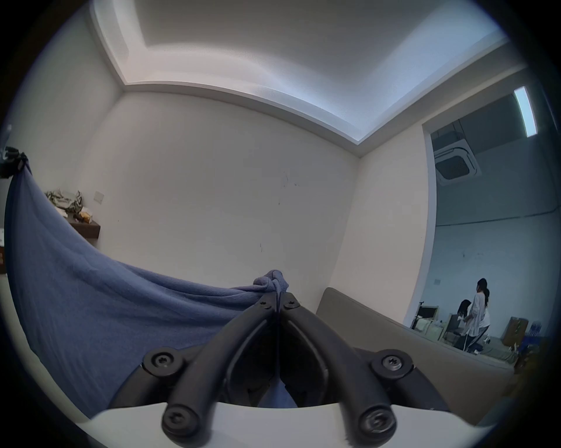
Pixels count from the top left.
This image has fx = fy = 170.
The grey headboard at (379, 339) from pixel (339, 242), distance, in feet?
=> 3.1
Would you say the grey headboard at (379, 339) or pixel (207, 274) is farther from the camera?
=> pixel (207, 274)
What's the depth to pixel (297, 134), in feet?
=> 4.8
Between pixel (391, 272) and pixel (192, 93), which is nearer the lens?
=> pixel (391, 272)
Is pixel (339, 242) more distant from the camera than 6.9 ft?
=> No
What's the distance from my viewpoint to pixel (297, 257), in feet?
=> 4.5
